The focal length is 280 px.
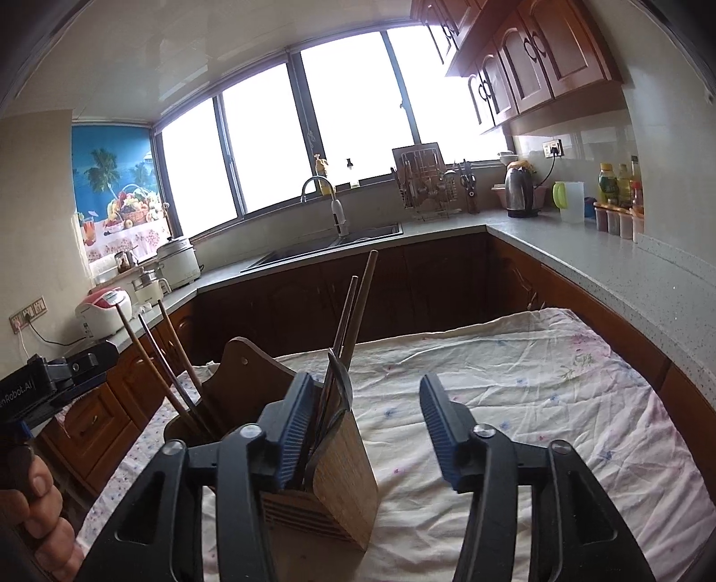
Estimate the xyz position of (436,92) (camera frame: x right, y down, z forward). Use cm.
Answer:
(48.4, -143.4, 137.7)

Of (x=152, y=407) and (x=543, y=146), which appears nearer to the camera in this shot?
(x=152, y=407)

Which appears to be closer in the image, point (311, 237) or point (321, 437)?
point (321, 437)

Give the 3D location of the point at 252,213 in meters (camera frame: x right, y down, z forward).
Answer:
(-0.812, -0.682, 1.817)

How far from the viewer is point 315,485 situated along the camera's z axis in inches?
4.74

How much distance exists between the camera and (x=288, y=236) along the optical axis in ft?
5.568

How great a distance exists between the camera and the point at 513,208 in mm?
1045

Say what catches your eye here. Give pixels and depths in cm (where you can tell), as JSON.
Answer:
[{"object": "spoon", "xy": [344, 381]}, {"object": "holder", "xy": [344, 470], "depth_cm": 15.4}]

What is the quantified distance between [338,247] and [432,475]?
3.518 feet

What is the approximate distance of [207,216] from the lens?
1.865m

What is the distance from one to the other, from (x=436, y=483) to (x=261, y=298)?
119.6 cm

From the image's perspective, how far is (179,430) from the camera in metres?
0.175

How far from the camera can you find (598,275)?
39.2 centimetres

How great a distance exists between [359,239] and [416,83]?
4.123 ft

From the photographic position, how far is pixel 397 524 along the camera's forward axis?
18.9cm

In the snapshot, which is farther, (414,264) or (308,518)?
(414,264)

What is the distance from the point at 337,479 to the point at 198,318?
55.02 inches

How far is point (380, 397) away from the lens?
356mm
